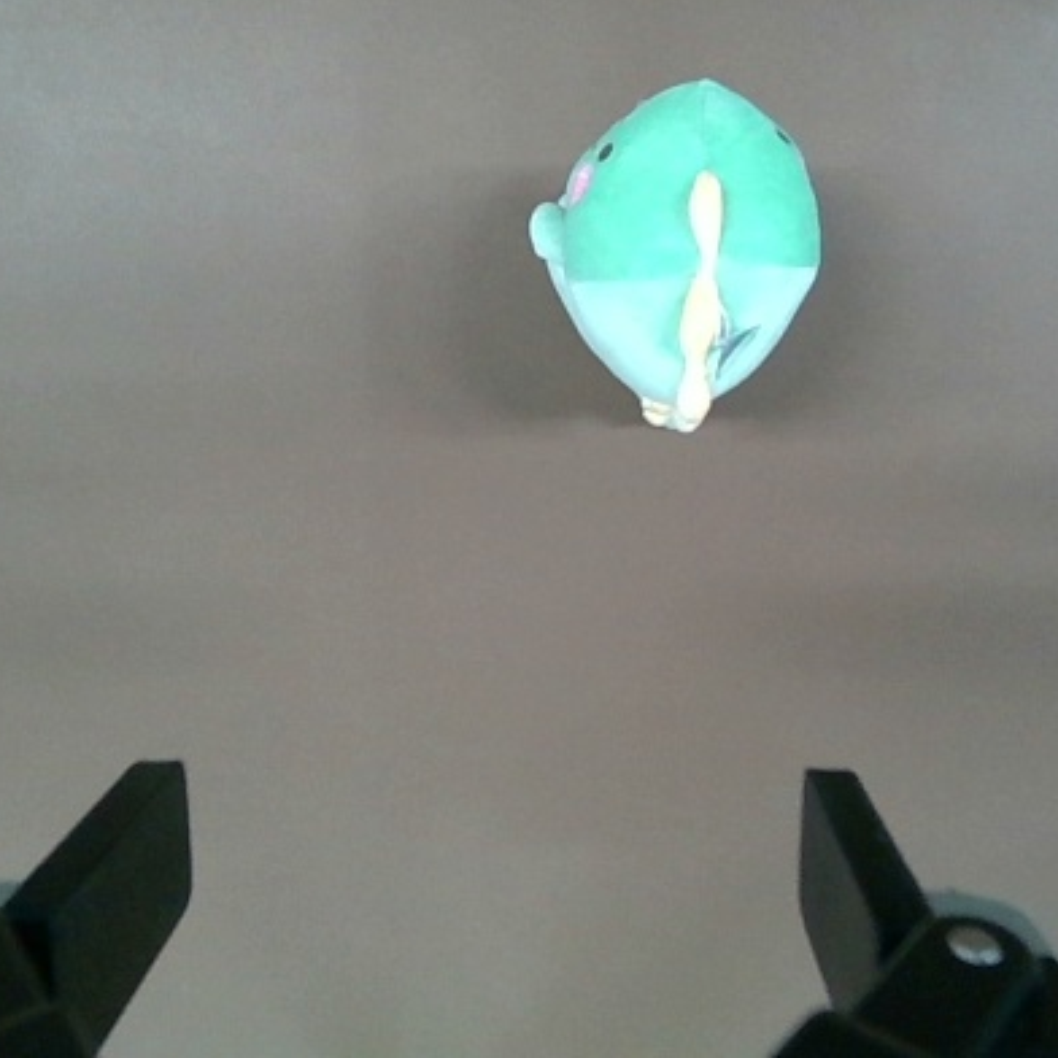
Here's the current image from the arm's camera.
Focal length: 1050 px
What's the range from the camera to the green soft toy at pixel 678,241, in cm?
38.5 cm.
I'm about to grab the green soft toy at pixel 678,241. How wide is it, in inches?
4.4 in.
